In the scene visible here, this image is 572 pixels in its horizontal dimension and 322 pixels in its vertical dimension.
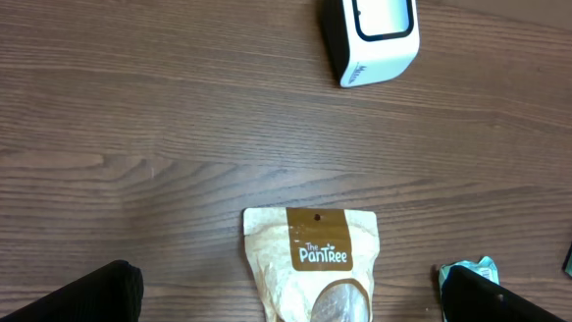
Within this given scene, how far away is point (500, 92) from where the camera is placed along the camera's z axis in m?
0.451

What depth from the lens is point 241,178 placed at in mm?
342

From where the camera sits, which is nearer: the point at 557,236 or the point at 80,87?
the point at 80,87

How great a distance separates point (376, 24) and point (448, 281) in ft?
0.998

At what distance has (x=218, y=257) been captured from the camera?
1.052ft

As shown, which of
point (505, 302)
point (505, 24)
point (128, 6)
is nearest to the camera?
point (505, 302)

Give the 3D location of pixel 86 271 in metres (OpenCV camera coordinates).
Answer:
(-0.184, 0.102, 0.292)

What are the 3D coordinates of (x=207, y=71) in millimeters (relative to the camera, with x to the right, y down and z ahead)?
(-87, -100, 357)

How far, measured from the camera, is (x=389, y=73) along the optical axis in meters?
0.380

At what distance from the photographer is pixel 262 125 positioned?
1.179 feet

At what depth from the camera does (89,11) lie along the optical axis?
341mm

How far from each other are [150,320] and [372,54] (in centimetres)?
34.4

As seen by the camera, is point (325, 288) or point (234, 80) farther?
point (234, 80)

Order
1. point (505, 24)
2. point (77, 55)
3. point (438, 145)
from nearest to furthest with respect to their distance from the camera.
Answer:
point (77, 55) < point (438, 145) < point (505, 24)

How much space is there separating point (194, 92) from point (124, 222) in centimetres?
15.1

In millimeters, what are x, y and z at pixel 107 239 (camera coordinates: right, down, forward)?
(-169, 74, 301)

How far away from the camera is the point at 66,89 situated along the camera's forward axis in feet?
1.049

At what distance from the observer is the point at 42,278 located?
0.929ft

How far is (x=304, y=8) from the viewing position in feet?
1.323

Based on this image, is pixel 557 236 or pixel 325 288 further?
pixel 557 236

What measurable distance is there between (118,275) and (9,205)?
287 millimetres

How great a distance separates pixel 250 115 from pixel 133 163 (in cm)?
13.1

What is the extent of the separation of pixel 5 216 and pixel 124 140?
0.119 m
